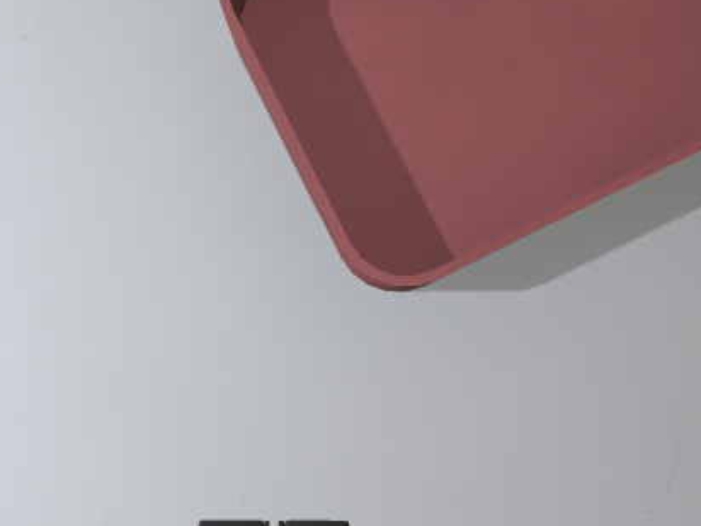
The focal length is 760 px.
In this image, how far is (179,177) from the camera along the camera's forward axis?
0.227 metres

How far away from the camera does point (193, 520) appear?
219 mm

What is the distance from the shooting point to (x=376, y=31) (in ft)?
0.749

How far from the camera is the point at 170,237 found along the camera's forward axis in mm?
225

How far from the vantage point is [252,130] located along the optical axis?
228 millimetres

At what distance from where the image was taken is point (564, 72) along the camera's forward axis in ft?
0.747

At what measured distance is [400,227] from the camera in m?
0.223

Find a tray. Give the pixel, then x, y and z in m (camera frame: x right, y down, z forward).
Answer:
(545, 16), at (0.057, -0.072, 0.229)
